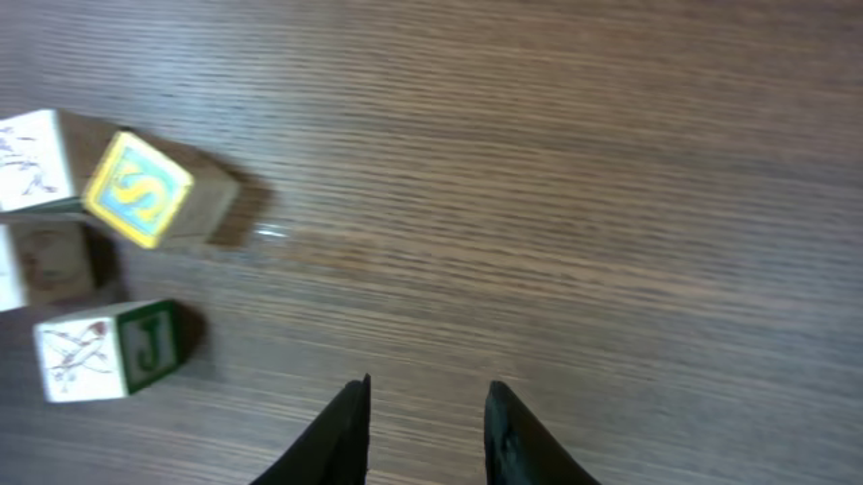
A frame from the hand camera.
### Which is safer from a crop that removes the top part of the photo, the numbered cube at pixel column 105, row 348 or the aeroplane cube at pixel column 55, row 140?
the numbered cube

### Sweeping your eyes across from the right edge, would the numbered cube at pixel column 105, row 348 be seen after or before the midpoint?
after

